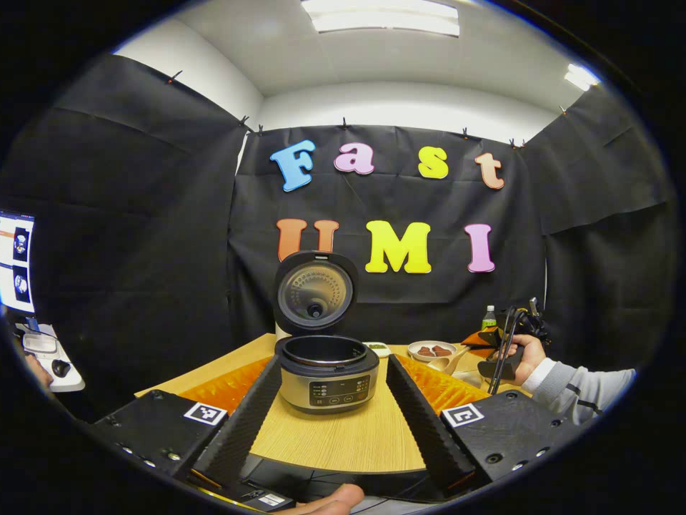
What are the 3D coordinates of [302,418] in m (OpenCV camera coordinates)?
(-0.083, 0.366, 0.345)

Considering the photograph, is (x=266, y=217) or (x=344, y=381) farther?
(x=266, y=217)

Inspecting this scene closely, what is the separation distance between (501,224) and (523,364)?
110.6cm

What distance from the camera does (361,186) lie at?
1.180 metres

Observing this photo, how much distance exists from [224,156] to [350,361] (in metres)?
1.278

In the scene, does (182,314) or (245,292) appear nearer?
(182,314)

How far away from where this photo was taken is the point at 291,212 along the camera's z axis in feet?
3.838

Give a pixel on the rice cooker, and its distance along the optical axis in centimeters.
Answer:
[326,372], 36.0 centimeters

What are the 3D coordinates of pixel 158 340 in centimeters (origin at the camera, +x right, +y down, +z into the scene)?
(-80.1, 40.3, 67.8)

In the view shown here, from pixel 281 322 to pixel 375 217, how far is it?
2.727 ft

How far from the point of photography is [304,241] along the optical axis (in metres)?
1.147

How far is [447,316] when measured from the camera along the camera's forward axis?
1.072 metres

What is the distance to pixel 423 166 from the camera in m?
1.161

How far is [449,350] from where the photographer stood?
2.470 feet

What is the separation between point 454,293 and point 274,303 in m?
0.937

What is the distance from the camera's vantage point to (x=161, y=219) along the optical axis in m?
0.737

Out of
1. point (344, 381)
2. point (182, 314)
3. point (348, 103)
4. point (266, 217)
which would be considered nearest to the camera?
point (344, 381)

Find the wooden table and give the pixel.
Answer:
[345,436]

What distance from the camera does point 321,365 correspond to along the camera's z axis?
37.5 cm

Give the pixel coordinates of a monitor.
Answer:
[13,261]
